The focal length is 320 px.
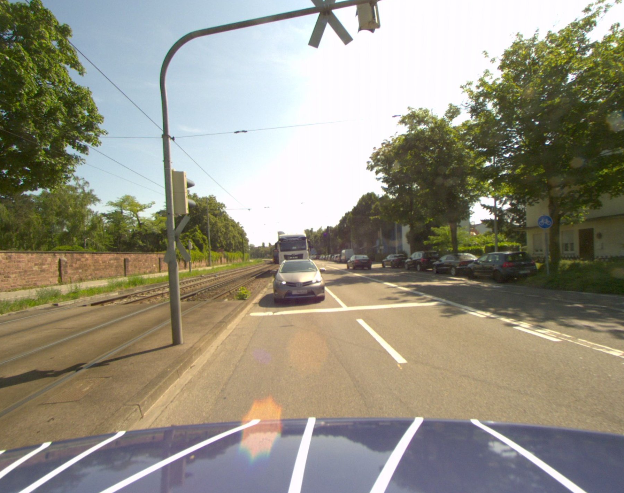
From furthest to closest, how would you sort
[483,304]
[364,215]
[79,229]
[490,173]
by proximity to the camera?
1. [364,215]
2. [79,229]
3. [490,173]
4. [483,304]

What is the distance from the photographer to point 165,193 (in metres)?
4.88

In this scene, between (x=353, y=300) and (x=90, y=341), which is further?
(x=353, y=300)

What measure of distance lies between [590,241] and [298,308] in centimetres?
2260

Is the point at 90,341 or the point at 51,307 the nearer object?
the point at 90,341

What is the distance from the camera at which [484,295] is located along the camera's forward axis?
1107cm

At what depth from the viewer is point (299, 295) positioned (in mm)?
9762

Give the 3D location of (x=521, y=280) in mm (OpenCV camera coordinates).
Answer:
(9908, 1638, 14876)

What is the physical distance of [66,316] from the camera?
9494mm

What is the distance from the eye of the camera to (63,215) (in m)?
42.4

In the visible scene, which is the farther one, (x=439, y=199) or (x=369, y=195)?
(x=369, y=195)

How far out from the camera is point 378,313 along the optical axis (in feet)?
28.4

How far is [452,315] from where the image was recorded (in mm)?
7924

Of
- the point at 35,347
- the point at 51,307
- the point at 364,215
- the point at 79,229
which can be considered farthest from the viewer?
the point at 364,215

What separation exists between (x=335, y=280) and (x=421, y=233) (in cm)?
2538

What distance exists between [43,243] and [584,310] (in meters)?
58.6

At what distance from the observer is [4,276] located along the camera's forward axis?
51.1 feet

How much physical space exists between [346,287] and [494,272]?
24.2 feet

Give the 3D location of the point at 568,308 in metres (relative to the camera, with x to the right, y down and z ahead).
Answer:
(6.87, 1.66, 8.38)

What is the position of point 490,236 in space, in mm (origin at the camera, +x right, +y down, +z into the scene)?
(24578, -1328, 43654)

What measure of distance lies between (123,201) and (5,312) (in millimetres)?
56722

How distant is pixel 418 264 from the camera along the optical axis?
26.0m

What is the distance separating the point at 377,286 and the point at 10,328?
12.8 metres
